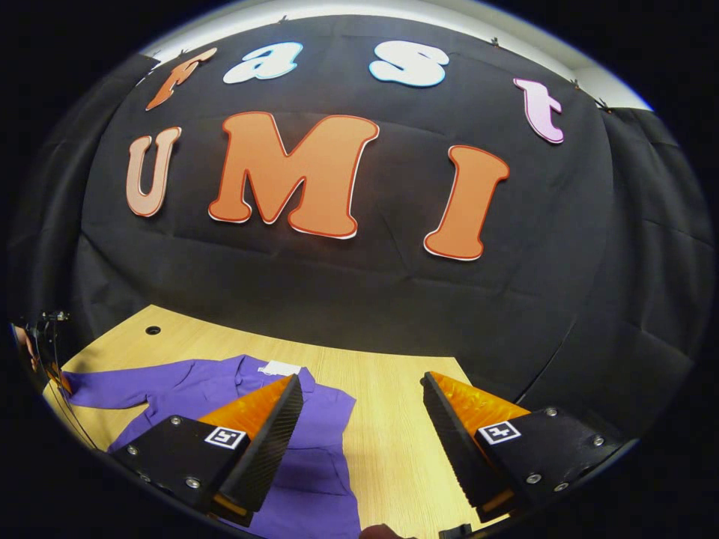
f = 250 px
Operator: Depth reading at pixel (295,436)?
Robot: 31.7 centimeters
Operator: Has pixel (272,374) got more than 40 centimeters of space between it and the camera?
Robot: yes
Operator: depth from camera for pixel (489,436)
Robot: 5.8 centimeters
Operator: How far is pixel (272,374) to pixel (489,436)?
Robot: 55.6 centimeters
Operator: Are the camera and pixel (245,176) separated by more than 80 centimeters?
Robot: no
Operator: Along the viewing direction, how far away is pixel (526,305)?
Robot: 59.8 centimeters
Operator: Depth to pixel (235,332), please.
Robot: 66.2 centimeters
